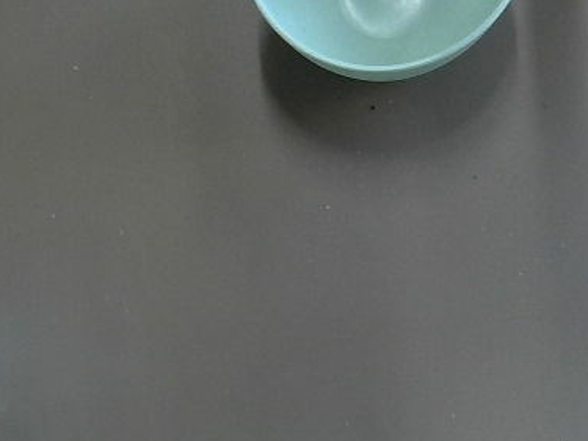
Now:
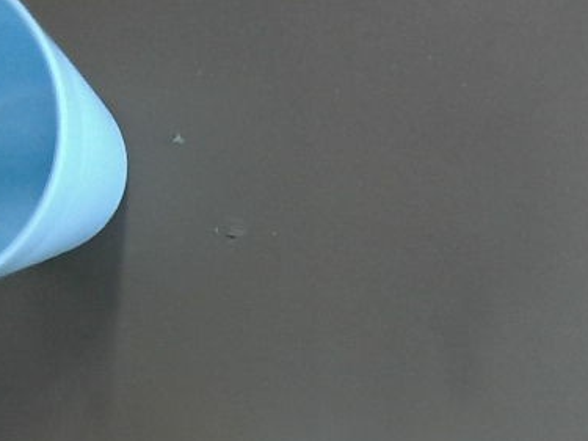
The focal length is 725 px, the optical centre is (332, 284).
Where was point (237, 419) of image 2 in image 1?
out of view
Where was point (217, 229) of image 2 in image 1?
out of view
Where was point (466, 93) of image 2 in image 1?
[129, 318]
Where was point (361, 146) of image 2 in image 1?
[70, 354]
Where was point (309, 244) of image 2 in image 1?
[42, 414]
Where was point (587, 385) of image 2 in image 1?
out of view
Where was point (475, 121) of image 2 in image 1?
[135, 334]
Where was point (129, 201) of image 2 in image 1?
out of view
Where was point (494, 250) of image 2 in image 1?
[150, 412]
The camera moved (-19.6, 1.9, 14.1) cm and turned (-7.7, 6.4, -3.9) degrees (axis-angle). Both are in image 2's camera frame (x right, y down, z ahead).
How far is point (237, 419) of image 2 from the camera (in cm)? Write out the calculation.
Same point in image 1: out of view, so can't triangulate
Depth ≈ 24.0 cm
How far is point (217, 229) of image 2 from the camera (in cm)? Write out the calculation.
Same point in image 1: out of view, so can't triangulate
Depth ≈ 23.7 cm
